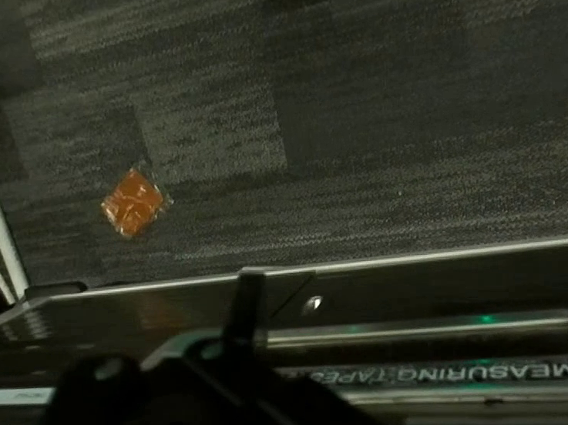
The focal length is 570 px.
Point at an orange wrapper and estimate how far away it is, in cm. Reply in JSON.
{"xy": [132, 203], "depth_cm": 127.3}
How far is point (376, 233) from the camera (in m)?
1.126
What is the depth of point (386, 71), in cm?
102.9
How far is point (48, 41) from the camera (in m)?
1.226
